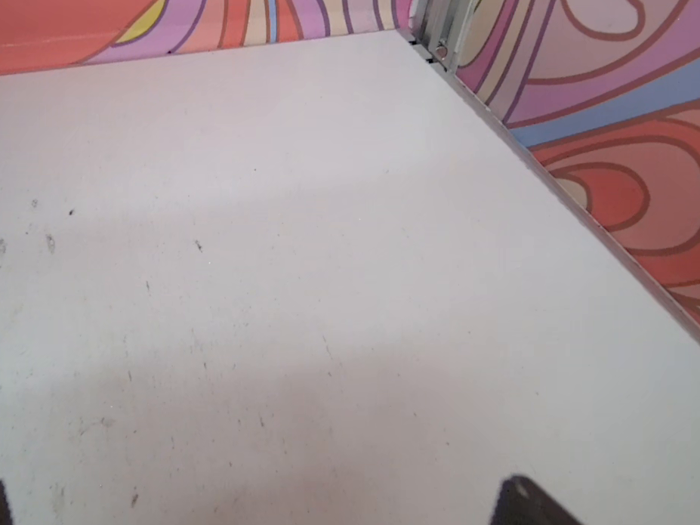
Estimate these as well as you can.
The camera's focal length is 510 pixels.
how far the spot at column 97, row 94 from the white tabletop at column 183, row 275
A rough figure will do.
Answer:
roughly 0.16 m
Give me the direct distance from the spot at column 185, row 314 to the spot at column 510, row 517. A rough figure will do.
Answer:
roughly 0.16 m
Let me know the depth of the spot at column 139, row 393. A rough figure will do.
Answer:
roughly 0.19 m
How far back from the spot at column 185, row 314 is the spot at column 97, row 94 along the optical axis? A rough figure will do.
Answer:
roughly 0.09 m
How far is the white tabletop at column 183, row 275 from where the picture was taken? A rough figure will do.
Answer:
roughly 0.23 m
